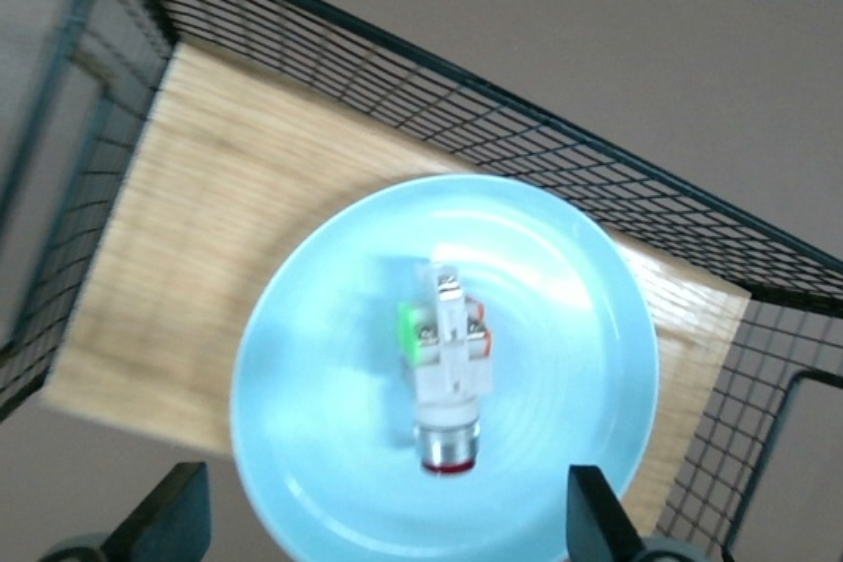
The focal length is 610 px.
Q: Determine, in the wrist camera frame, whether the TCP must shift up or down to point straight at the button.
A: Up
Q: How far am I from the plate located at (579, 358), measured at the fingertips? Round it.
A: ~14 centimeters
Q: For the next grasp on the button, shift left or shift right?
A: Right
